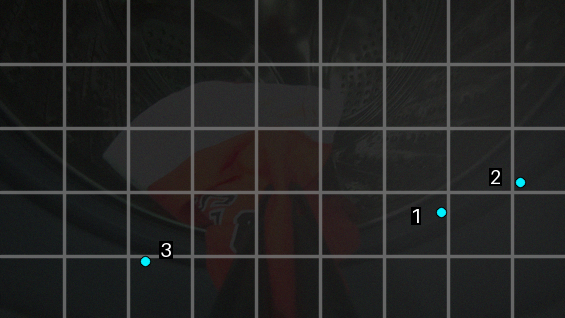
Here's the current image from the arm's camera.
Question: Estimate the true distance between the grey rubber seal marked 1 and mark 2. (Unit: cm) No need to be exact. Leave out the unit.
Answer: 4

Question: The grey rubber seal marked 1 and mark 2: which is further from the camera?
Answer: grey rubber seal marked 1

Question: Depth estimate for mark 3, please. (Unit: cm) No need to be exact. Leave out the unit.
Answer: 15

